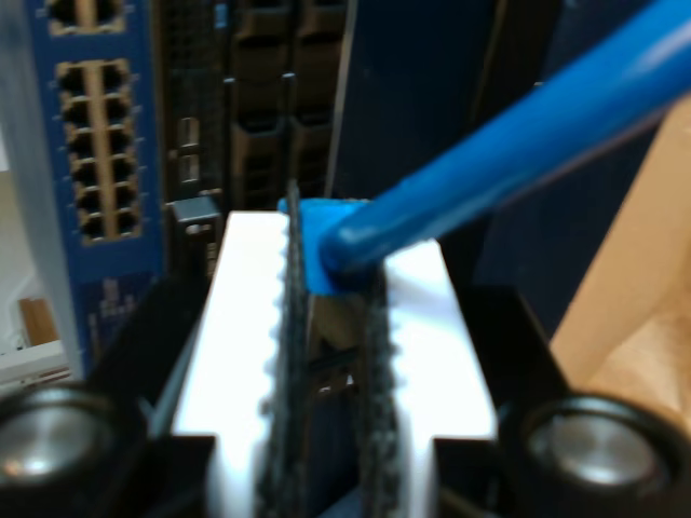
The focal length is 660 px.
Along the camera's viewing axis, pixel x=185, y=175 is 0.31 m out.
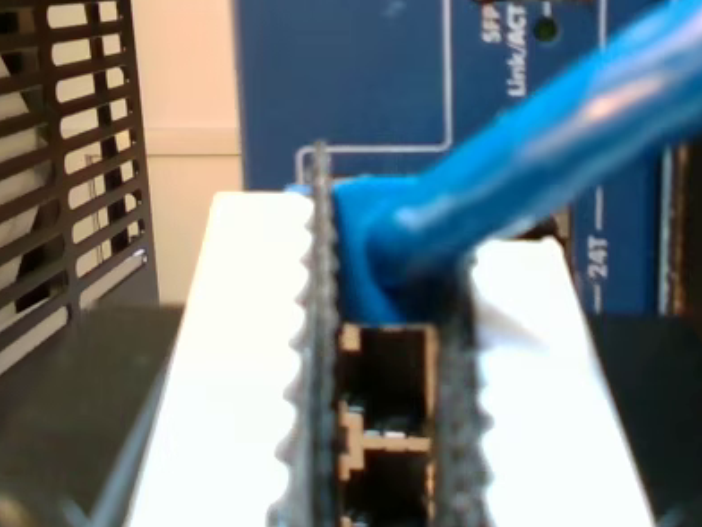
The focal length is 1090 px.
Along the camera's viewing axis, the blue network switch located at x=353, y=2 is 0.11 m out.
